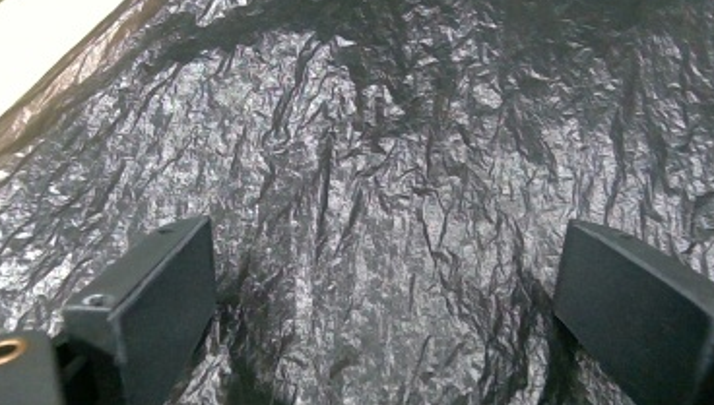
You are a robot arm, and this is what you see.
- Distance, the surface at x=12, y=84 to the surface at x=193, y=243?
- Around 10.9 cm.
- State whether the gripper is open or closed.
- The gripper is open, with its two fingers spread well apart.
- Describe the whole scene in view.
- A sheet of thin, shiny black plastic, like a bin bag, covers nearly the whole view. Two dark gripper fingers reach in from the lower left and lower right, with nothing held between them. A pale, bright area shows in the upper left corner beyond the edge of the plastic.
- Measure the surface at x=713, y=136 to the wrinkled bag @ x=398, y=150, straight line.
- Around 9.5 cm.
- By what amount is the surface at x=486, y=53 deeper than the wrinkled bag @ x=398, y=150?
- Around 2.1 cm.
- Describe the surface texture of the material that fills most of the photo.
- It is crinkled all over, with many fine creases that catch the light.
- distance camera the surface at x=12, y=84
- Around 13.4 cm.
